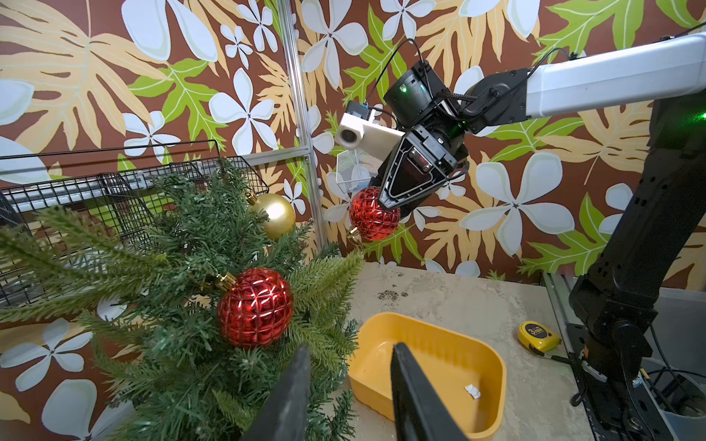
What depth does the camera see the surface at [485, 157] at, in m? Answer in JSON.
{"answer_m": 0.656}
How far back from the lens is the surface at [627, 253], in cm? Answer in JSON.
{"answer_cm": 33.9}
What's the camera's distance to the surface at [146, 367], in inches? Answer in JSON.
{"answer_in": 9.1}
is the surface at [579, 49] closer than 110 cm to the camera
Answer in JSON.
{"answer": true}
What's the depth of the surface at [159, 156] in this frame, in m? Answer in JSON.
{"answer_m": 0.512}
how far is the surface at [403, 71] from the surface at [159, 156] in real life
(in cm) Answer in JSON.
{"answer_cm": 62.9}
